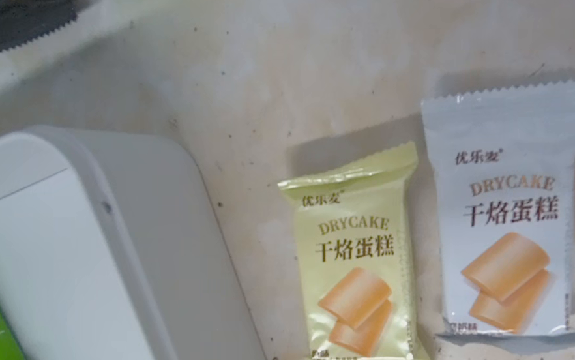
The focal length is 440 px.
Camera-to-point at (415, 4) range?
Approximately 16.1 centimeters.

How far are the point at (403, 168) and the point at (358, 313) from each other?
Looks like 5.4 centimeters.

What is the distance between the camera and the point at (400, 119)?
Its depth is about 16.6 centimeters.

The point at (414, 343) vs the point at (268, 114): is the first one farther from the camera?
No.

